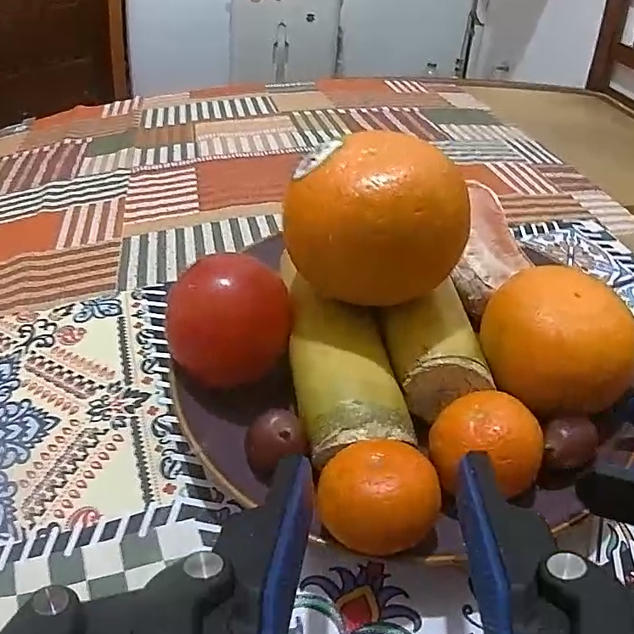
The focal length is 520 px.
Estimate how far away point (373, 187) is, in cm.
15.8
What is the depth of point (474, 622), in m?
0.145
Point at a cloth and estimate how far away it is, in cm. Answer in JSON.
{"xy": [6, 390], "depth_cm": 19.7}
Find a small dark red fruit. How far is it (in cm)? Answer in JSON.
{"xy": [275, 437], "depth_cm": 15.3}
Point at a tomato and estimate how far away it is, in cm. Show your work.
Location: (227, 322)
Edges: (229, 253), (229, 388)
Size in pixels = 388 − 253 = 135 px
Physical size ≈ 4.8 cm
Distance = focal length × physical size / size in pixels = 520 × 4.8 / 135 = 18.5 cm
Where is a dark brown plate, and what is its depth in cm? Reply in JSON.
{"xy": [214, 417], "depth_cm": 17.6}
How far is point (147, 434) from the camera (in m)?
0.191
